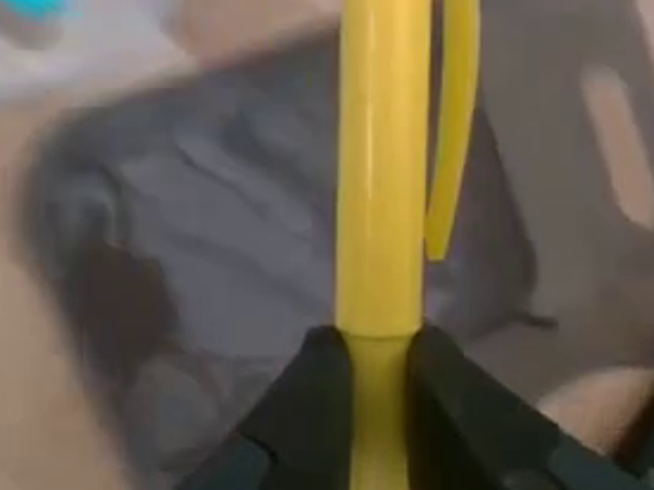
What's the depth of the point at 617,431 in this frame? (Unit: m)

Close to 0.355 meters.

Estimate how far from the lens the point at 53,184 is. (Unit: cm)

I'd estimate 26.3 centimeters.

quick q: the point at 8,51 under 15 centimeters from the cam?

No

